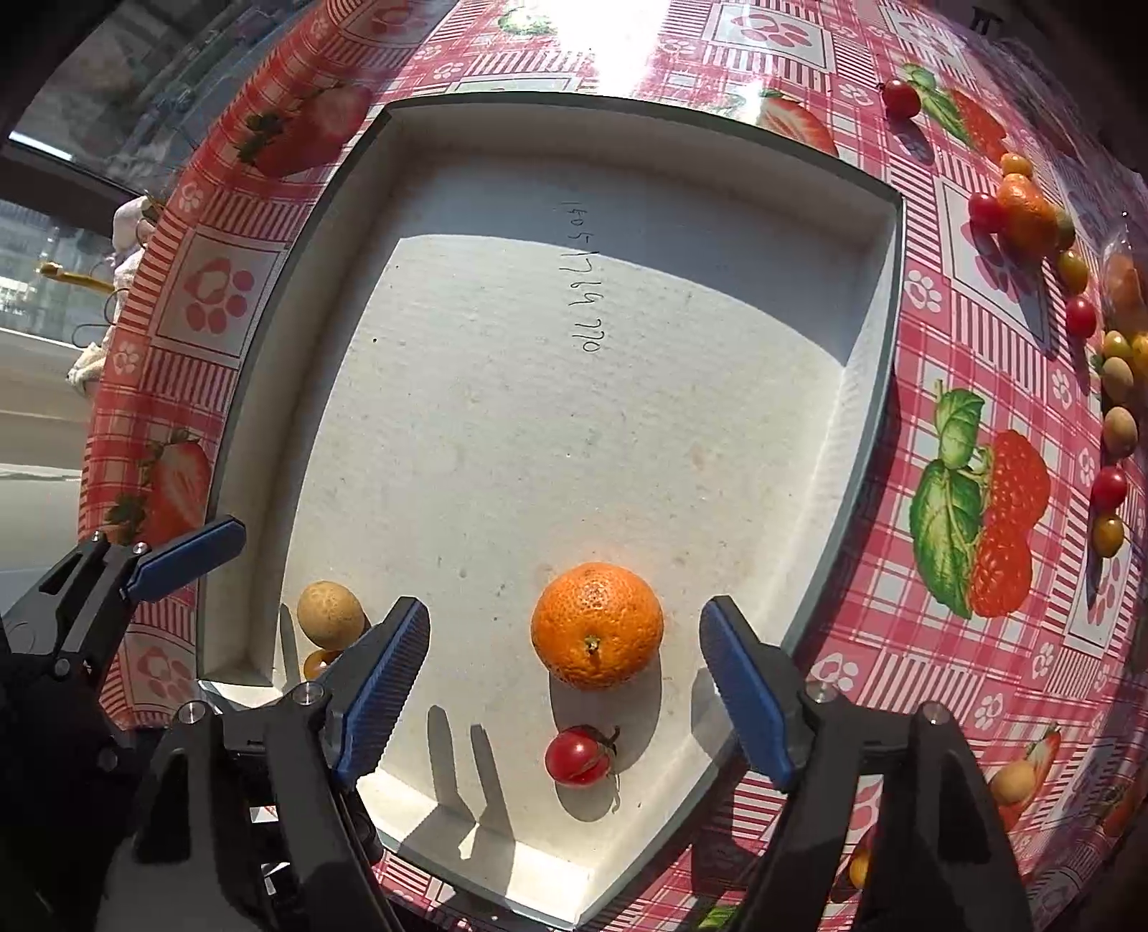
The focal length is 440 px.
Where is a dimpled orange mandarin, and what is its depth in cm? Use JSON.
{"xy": [598, 624], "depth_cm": 10.8}
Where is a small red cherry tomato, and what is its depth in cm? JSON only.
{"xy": [578, 755], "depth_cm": 12.2}
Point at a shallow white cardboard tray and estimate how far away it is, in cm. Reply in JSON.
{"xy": [872, 402], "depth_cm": 9.3}
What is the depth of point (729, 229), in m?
0.13
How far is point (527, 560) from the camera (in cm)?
14.2
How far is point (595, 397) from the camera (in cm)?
13.7
